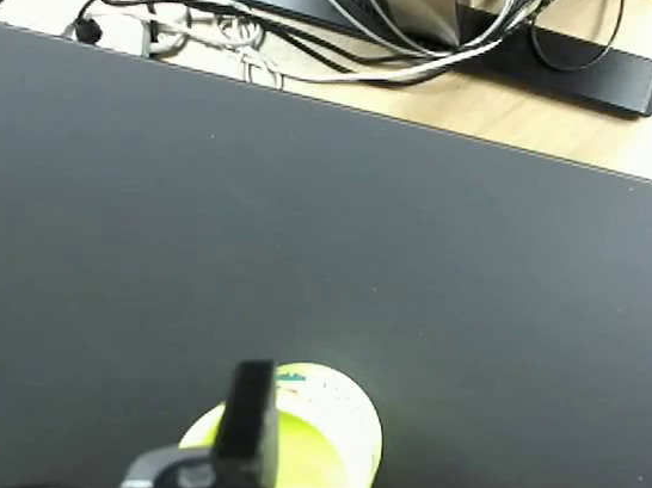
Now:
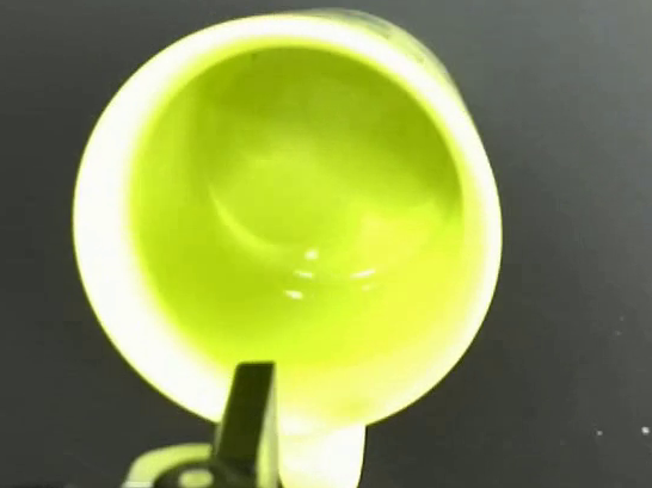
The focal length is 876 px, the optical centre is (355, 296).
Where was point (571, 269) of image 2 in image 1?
[453, 474]
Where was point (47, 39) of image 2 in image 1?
[145, 406]
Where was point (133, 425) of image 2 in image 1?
out of view
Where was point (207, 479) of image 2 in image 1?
on the gripper
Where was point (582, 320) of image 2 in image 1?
out of view
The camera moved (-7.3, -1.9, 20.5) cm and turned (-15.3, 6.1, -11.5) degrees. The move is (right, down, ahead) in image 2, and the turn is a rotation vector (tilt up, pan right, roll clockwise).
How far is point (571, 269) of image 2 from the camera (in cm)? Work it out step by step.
Same point in image 1: (453, 474)
Lens distortion: small
With the camera's turn undone = (453, 474) rotated by (15.3, -6.1, 11.5) degrees = (345, 245)
Disparity in x = 345 - 571 = -226 px
Pixels from centre = 345 - 355 = -10 px
Depth = (focal length * move right - pixels from centre * move ahead) / disparity = (876 * (-7.3) - (-10) * 20.5) / (-226) = (-6394.8 - (-205)) / (-226) = -6189.8 / (-226) = 27.4 cm
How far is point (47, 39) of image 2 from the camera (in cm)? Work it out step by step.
Same point in image 1: (145, 406)
Lens distortion: small
With the camera's turn undone = (145, 406) rotated by (15.3, -6.1, 11.5) degrees = (46, 116)
Disparity in y = 116 - 39 = 77 px
Pixels from centre = 116 - 296 = -180 px
Depth = (focal length * move down - pixels from centre * move ahead) / disparity = (876 * (-1.9) - (-180) * 20.5) / 77 = (-1664.4 - (-3690)) / 77 = 2025.6 / 77 = 26.3 cm
